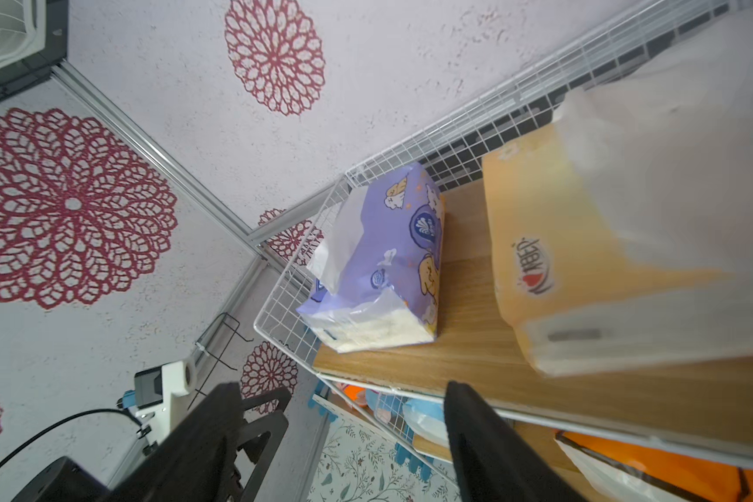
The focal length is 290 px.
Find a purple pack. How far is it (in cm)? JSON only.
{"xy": [373, 302], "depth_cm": 18.9}
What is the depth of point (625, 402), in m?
0.121
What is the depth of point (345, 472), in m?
0.651
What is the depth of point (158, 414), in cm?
28.4
